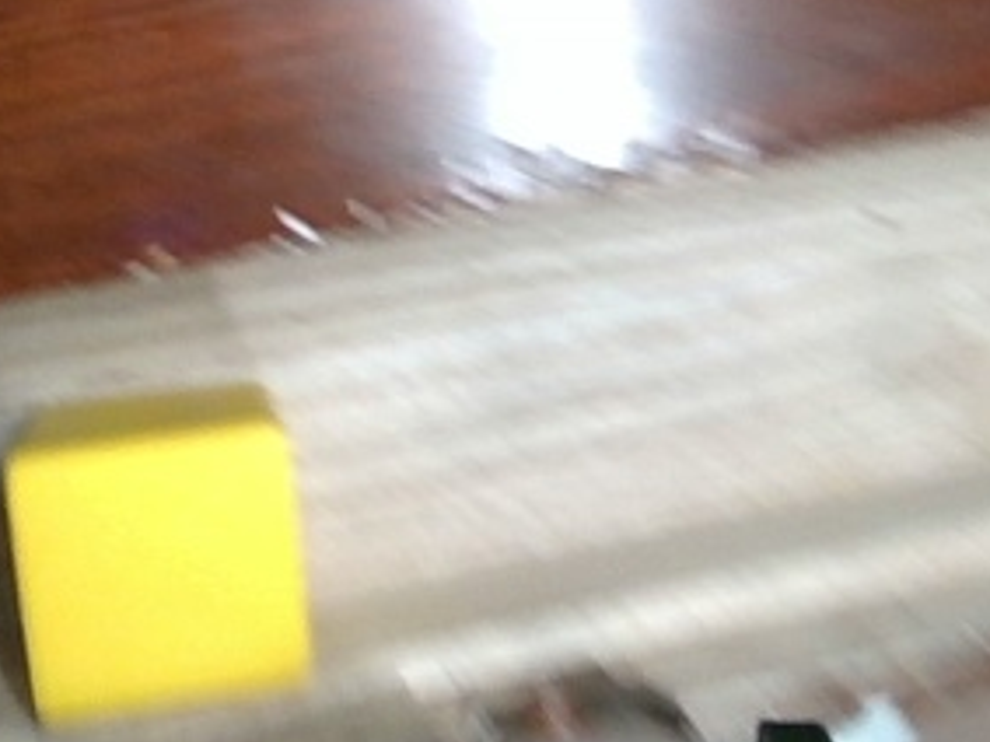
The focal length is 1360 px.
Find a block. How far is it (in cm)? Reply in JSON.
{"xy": [155, 554], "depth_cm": 24.6}
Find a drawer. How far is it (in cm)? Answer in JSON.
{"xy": [732, 365], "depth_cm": 30.8}
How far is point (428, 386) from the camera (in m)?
0.296
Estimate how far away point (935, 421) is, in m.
0.319
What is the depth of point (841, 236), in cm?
31.1
